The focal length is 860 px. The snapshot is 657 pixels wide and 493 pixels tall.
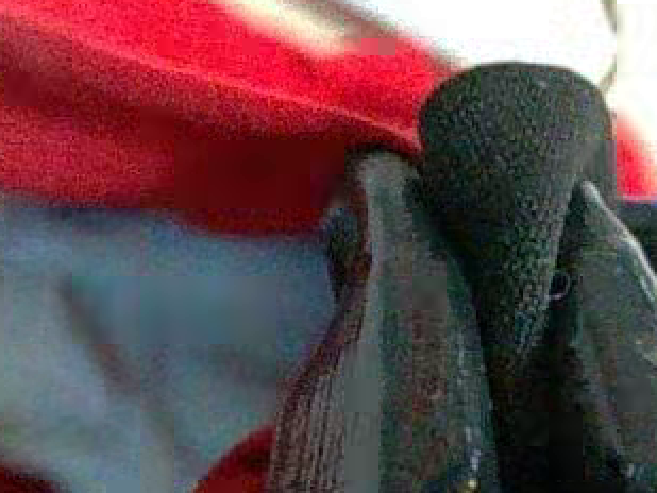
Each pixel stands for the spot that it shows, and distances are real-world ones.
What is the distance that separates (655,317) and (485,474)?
0.057 ft

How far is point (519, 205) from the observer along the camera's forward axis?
0.07 meters

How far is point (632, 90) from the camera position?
10.99 inches

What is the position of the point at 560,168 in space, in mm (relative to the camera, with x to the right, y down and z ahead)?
(21, -7, 76)

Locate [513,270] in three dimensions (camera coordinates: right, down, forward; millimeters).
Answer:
(15, 2, 70)

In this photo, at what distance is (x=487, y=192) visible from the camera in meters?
0.08

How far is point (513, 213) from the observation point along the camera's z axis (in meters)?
0.07

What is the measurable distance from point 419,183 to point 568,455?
0.111 feet

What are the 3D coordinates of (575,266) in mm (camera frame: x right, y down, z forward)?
(20, 2, 68)

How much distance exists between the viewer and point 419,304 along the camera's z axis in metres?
0.07

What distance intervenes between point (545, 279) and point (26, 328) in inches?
5.32

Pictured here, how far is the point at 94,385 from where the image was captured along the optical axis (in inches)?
6.98

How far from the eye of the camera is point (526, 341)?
2.64 inches

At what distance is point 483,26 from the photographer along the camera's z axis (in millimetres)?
309

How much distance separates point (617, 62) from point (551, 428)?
0.841ft

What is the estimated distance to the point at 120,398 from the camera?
0.18 meters
